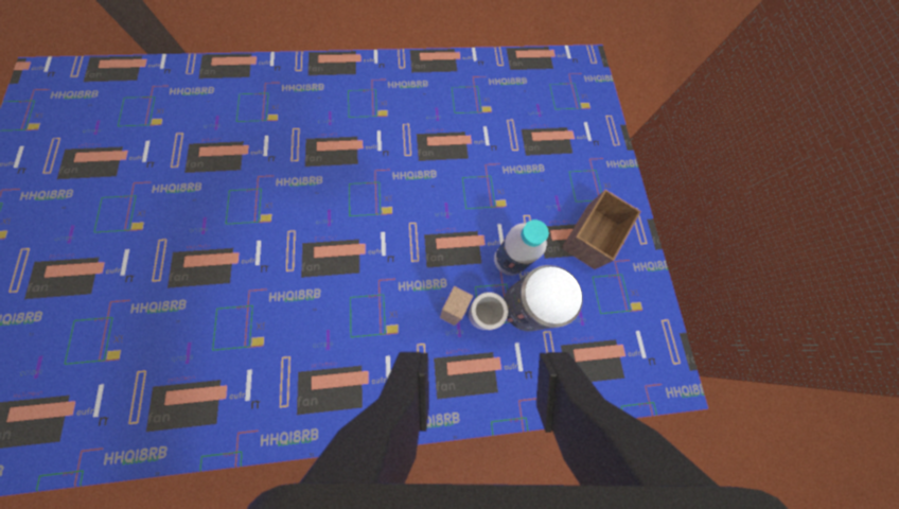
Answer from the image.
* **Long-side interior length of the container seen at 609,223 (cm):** 9
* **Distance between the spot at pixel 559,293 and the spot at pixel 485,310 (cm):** 13
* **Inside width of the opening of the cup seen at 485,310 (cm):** 4
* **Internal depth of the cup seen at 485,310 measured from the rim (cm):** 6
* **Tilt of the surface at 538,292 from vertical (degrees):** 90
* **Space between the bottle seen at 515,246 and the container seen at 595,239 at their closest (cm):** 6
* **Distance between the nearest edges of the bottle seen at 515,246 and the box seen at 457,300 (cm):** 8
